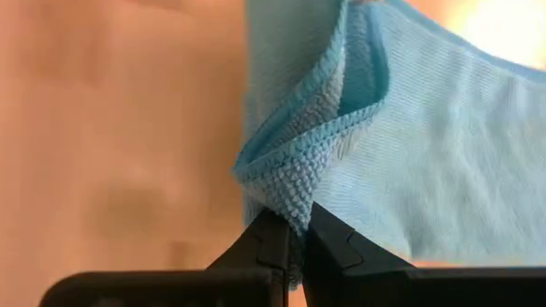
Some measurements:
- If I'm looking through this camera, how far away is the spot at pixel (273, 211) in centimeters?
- 8.6 cm
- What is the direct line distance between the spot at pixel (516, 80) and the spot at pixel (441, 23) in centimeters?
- 7.0 cm
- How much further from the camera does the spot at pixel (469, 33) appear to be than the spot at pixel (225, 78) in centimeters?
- 4.3 cm
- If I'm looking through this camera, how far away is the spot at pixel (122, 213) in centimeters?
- 15.5 cm
